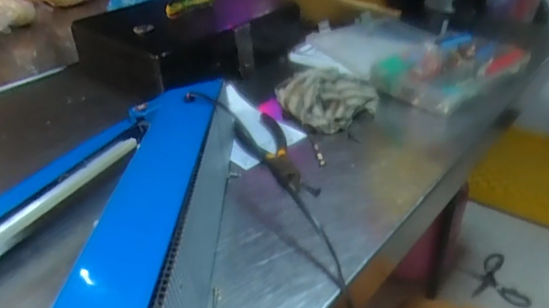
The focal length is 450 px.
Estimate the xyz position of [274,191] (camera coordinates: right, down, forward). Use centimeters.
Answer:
(0.0, 3.6, 43.6)

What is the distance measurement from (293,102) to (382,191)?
17.7 centimetres

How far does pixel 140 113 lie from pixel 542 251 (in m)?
1.287

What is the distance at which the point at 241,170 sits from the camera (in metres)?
0.474

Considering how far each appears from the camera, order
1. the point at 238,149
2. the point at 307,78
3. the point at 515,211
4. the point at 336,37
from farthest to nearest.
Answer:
the point at 515,211
the point at 336,37
the point at 307,78
the point at 238,149

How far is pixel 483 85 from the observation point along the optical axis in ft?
1.930

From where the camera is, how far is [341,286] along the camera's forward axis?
0.339 metres

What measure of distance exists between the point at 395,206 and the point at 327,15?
2.677 ft

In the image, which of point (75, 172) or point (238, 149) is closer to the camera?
point (75, 172)

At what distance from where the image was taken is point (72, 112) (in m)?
0.606

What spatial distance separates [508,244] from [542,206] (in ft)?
0.856

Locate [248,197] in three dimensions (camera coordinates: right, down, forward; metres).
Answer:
(-0.026, 0.043, 0.441)

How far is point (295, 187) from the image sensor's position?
43.8 centimetres

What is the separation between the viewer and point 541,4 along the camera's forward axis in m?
1.413

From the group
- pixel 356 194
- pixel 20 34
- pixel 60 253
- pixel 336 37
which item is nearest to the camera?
pixel 60 253

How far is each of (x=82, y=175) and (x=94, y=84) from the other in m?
0.253

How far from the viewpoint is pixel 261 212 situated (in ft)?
1.379

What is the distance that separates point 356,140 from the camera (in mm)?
516

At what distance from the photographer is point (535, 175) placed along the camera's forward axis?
1567 mm

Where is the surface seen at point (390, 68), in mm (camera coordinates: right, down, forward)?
(157, -116, 603)

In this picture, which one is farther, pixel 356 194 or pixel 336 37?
pixel 336 37

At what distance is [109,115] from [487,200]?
1306mm

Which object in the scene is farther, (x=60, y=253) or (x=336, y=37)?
(x=336, y=37)
